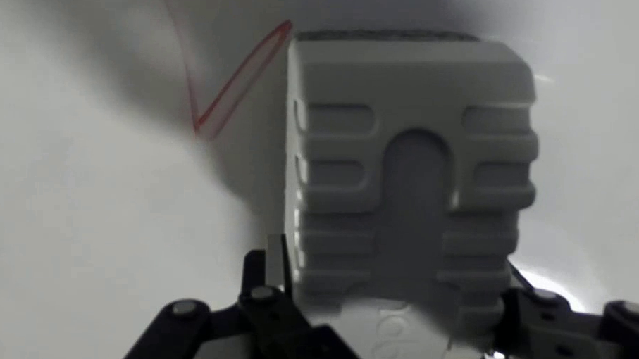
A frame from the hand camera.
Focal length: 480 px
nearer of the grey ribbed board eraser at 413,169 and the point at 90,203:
grey ribbed board eraser at 413,169
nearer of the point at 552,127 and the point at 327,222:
point at 327,222
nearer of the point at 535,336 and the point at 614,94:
point at 535,336
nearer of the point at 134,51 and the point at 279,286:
point at 279,286
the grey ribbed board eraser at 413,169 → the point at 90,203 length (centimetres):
13.4
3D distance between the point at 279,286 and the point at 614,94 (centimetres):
12.5
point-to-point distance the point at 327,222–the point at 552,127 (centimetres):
9.5
